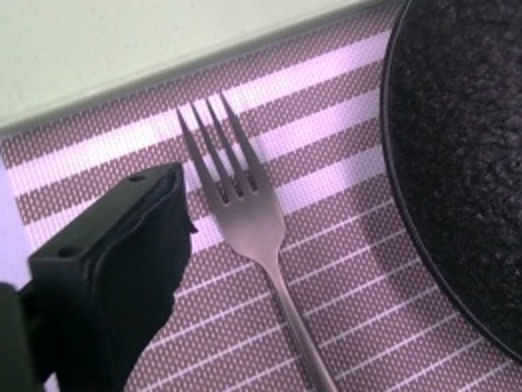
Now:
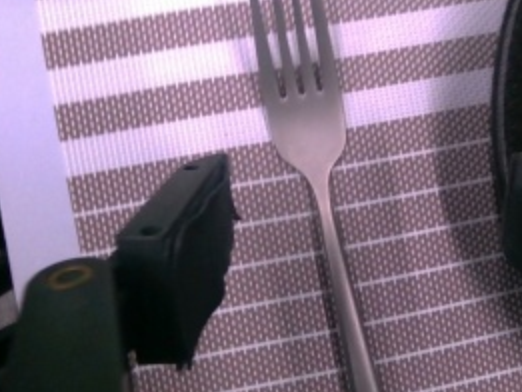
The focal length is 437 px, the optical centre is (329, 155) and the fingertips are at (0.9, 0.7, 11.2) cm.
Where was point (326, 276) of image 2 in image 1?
[294, 343]
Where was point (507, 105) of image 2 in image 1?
[398, 170]
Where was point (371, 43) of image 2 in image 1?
[288, 143]
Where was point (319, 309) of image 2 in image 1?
[294, 374]
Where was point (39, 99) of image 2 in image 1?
[20, 251]
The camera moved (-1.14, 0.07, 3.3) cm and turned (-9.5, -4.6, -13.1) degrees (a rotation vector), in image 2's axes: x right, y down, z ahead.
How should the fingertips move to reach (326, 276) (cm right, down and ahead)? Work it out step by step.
Match in image 1: (294, 343)
Lens distortion: small
Corrected for the turn = (294, 343) rotated by (9.5, 4.6, 13.1) degrees = (299, 254)
Disparity in x = 299 − 326 = -27 px
Pixels from centre = 299 − 329 = -30 px
Depth = (focal length × move right − pixels from centre × move ahead) ÷ disparity = (437 × (-1.14) − (-30) × 3.3) ÷ (-27) = (-498.18 − (-99)) ÷ (-27) = -399.18 ÷ (-27) = 14.8 cm
Right of the camera = (x − centre x) × depth ÷ focal length = (326 − 329) × 14.8 ÷ 437 = -0.1 cm
Down from the camera = (y − centre y) × depth ÷ focal length = (276 − 155) × 14.8 ÷ 437 = 4.1 cm
Offset = (right, down, depth) − fingertips = (-0.1, 4.1, 14.8) − (0.9, 0.7, 11.2) = (-1.0, 3.4, 3.6) cm
Between the fingers? no
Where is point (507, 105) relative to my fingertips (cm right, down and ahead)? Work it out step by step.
Match in image 1: (398, 170)
Lens distortion: small
Corrected for the turn = (398, 170) rotated by (9.5, 4.6, 13.1) degrees = (438, 117)
Disparity in x = 438 − 507 = -69 px
Pixels from centre = 438 − 329 = 109 px
Depth = (focal length × move right − pixels from centre × move ahead) ÷ disparity = (437 × (-1.14) − 109 × 3.3) ÷ (-69) = (-498.18 − 359.7) ÷ (-69) = -857.88 ÷ (-69) = 12.4 cm
Right of the camera = (x − centre x) × depth ÷ focal length = (507 − 329) × 12.4 ÷ 437 = 5.1 cm
Down from the camera = (y − centre y) × depth ÷ focal length = (105 − 155) × 12.4 ÷ 437 = -1.4 cm
Offset = (right, down, depth) − fingertips = (5.1, -1.4, 12.4) − (0.9, 0.7, 11.2) = (4.2, -2.1, 1.2) cm
Between the fingers? no
